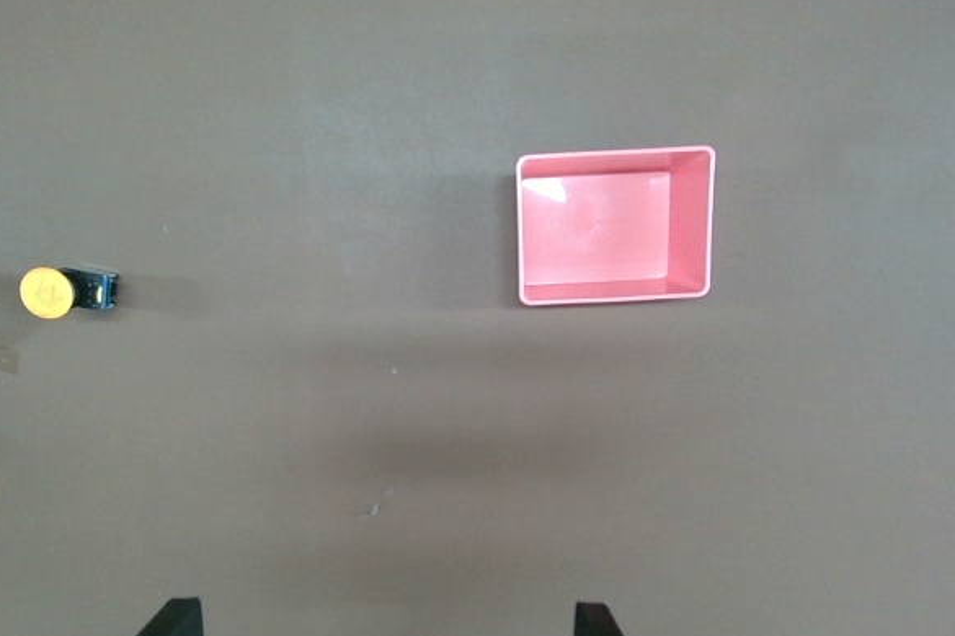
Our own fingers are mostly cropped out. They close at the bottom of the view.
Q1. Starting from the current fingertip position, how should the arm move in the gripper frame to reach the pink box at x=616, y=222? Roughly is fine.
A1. Looks like 0.17 m right, 0.16 m up and 0.39 m forward.

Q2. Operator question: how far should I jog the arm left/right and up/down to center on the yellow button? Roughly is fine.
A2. Translate 0.28 m left and 0.10 m up.

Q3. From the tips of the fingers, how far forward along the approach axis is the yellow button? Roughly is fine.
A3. Close to 0.33 m.

